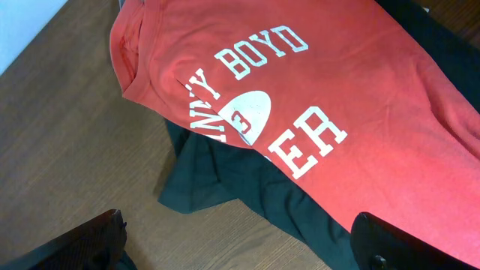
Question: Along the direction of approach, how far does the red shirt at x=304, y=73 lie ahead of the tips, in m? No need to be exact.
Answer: 0.21 m or so.

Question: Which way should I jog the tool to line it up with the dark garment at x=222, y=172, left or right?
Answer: Left, no doubt.

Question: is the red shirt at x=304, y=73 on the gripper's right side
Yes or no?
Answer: yes

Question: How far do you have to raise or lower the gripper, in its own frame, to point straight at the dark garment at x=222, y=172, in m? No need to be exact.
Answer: You'd move 0.10 m down.

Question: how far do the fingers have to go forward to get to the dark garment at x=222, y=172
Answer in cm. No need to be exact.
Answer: About 19 cm.

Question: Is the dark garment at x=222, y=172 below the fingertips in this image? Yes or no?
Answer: No.

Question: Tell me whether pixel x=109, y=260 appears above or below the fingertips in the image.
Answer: In the image, pixel x=109, y=260 is below the fingertips.

